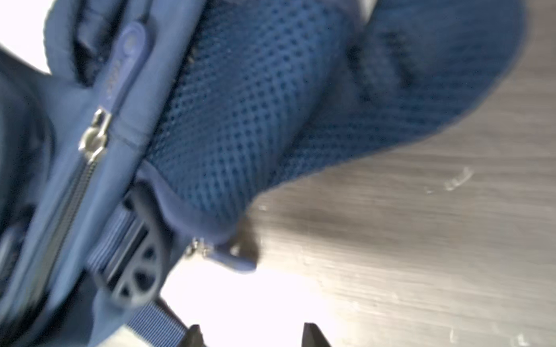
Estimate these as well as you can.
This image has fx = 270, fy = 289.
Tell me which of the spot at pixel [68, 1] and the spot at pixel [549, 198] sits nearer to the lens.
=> The closer one is the spot at pixel [68, 1].
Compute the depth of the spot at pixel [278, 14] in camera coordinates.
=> Roughly 7.3 centimetres from the viewpoint.
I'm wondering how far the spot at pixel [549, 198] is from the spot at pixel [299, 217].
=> Around 10.2 centimetres.
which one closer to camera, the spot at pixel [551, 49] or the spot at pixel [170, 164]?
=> That's the spot at pixel [170, 164].
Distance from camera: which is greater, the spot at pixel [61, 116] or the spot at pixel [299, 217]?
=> The spot at pixel [299, 217] is deeper.
